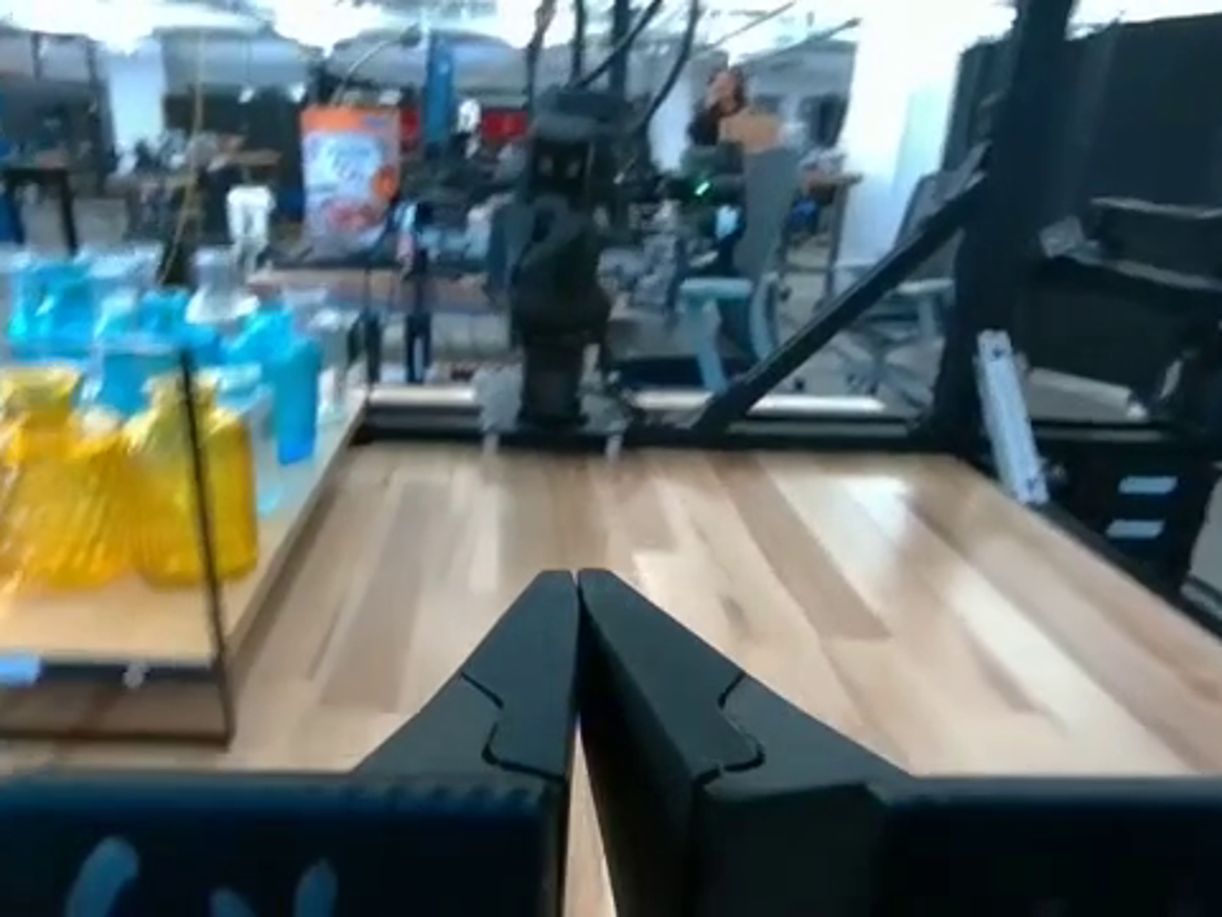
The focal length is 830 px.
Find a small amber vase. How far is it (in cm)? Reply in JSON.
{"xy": [52, 462], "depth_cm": 38.6}
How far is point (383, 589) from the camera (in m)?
0.500
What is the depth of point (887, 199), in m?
4.003
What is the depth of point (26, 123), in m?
4.404
